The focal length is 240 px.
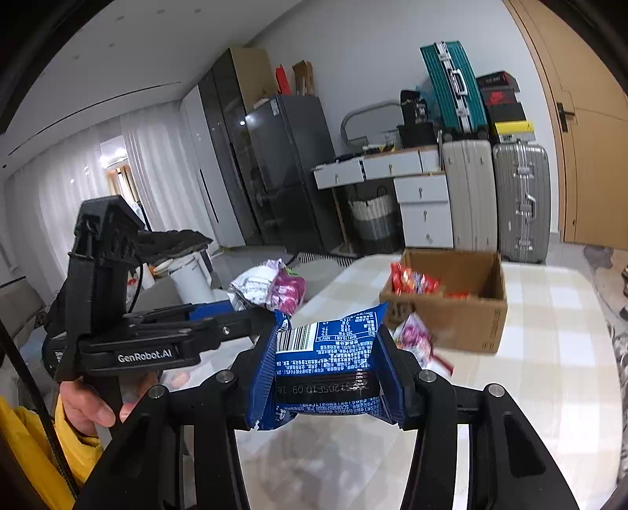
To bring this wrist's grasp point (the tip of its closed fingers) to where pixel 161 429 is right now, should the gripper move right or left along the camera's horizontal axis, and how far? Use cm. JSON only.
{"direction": "left", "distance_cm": 4.8}

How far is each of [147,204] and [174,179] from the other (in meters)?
0.53

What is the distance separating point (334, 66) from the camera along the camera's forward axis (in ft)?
5.19

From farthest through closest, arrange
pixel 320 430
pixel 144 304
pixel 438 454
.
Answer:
pixel 144 304, pixel 320 430, pixel 438 454

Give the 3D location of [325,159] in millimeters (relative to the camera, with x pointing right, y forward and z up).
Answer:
(12, 2011, 1016)

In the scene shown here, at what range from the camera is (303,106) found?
5.644 ft

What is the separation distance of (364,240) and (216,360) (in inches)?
61.08

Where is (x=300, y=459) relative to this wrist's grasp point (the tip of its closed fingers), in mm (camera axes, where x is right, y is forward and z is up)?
(-31, 102, -197)

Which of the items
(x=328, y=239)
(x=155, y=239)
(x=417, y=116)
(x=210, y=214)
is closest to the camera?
(x=417, y=116)

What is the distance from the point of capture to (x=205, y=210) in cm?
316.7

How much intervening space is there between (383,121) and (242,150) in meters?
1.46

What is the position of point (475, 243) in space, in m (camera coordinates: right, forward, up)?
(0.935, 1.265, 0.177)

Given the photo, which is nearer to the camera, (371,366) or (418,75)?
(371,366)

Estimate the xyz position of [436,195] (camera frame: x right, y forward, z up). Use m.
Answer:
(0.685, 1.301, 0.470)

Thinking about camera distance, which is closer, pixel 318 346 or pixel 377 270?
pixel 318 346

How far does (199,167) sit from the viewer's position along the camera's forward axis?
279.8 centimetres

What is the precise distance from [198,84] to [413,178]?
9.458 feet

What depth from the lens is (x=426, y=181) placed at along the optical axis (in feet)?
4.26

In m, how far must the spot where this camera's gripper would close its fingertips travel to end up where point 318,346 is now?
0.02

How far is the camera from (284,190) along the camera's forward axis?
2060 mm

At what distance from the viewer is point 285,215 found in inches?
87.07

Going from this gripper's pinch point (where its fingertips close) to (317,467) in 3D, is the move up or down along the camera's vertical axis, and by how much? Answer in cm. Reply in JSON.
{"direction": "down", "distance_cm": 19.6}

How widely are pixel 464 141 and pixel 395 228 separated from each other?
0.85 metres

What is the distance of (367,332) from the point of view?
107 millimetres

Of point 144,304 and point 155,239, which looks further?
point 155,239

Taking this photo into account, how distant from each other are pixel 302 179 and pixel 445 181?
1121 millimetres

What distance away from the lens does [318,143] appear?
6.256 feet
